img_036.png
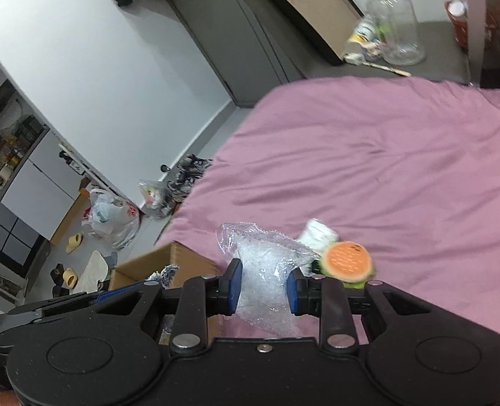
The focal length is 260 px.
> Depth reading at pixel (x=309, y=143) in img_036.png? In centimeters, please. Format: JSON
{"result_cm": 44.3}
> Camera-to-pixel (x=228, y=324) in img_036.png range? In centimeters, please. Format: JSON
{"result_cm": 32.4}
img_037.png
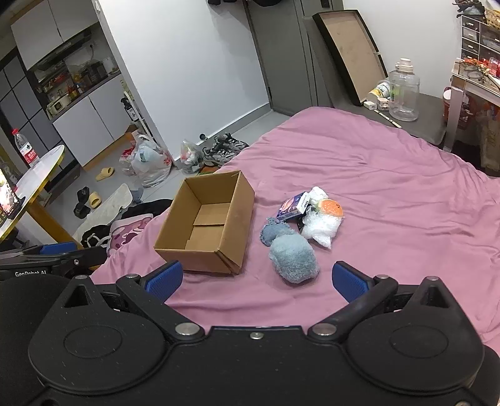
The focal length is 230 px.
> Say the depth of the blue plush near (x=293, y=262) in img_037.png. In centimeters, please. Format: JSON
{"result_cm": 35.6}
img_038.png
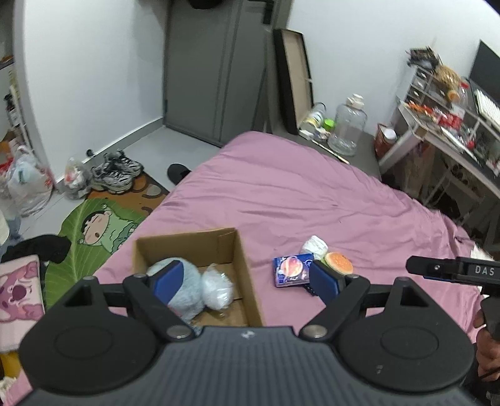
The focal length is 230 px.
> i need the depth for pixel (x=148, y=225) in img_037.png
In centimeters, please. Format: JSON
{"result_cm": 59.9}
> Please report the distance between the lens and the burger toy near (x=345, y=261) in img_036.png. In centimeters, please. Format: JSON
{"result_cm": 26.1}
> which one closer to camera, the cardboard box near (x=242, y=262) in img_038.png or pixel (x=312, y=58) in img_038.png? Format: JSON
{"result": "cardboard box near (x=242, y=262) in img_038.png"}
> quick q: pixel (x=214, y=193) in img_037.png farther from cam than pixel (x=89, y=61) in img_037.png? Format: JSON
{"result": false}
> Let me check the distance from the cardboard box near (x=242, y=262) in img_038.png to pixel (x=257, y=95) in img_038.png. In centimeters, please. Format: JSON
{"result_cm": 110.5}
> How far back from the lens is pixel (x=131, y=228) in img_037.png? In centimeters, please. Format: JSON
{"result_cm": 114.9}
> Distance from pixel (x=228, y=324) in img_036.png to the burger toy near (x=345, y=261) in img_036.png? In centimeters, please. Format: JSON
{"result_cm": 17.4}
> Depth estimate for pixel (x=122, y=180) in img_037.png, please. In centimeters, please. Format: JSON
{"result_cm": 169.5}
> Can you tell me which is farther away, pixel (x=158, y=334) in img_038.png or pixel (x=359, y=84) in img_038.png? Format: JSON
{"result": "pixel (x=359, y=84) in img_038.png"}
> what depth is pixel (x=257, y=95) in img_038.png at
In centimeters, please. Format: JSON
{"result_cm": 117.2}
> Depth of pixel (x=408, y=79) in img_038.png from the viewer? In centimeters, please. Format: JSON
{"result_cm": 67.8}
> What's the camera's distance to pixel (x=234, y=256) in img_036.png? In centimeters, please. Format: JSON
{"result_cm": 14.9}
